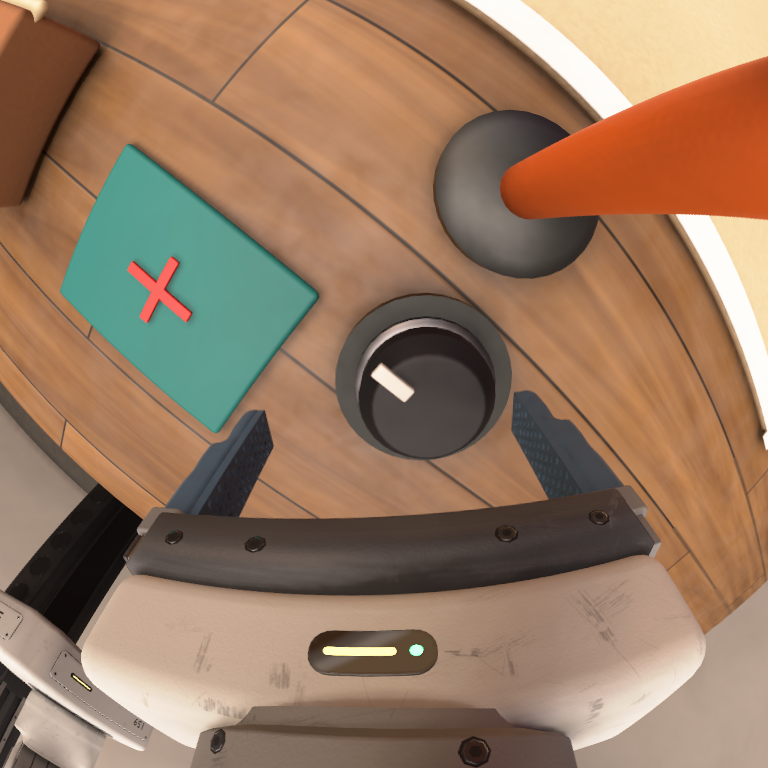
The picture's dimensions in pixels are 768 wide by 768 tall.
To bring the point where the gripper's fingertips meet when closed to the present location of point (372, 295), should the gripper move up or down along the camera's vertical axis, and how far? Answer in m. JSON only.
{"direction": "up", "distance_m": 0.069}

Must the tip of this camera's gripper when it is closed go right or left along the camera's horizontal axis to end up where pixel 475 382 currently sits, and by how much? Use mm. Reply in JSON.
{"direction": "right", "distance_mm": 44}

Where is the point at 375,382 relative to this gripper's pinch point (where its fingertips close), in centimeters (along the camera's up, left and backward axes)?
(1.7, 0.7, -2.4)

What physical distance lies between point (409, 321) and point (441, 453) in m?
0.07

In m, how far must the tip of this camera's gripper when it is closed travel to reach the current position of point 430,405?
0.03

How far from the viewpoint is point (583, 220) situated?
0.574ft

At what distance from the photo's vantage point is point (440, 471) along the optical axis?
263mm

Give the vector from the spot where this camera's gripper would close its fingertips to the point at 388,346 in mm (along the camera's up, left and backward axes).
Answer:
(36, 0, -26)

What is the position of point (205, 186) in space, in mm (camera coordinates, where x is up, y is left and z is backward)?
(123, 111, -190)

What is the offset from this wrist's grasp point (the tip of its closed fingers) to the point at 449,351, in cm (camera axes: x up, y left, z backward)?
(3.2, -3.0, -1.8)

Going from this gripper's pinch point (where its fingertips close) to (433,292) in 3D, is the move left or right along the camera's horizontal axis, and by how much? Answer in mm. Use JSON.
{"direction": "right", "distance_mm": 27}

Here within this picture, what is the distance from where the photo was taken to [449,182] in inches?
6.83

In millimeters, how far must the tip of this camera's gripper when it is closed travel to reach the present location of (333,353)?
84

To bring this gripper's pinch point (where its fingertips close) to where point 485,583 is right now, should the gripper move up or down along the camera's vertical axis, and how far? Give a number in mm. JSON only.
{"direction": "down", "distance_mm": 18}

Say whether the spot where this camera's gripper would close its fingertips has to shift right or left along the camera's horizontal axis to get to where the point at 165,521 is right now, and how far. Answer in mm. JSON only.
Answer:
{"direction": "left", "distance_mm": 55}

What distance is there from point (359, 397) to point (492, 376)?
0.239 feet

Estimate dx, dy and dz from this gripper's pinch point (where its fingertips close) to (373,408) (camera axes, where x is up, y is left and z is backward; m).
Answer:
(0.004, 0.008, -0.027)

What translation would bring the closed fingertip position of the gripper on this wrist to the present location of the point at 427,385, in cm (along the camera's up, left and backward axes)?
(1.6, -1.9, -2.2)

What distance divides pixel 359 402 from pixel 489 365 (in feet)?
0.25

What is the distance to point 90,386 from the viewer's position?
0.25 metres
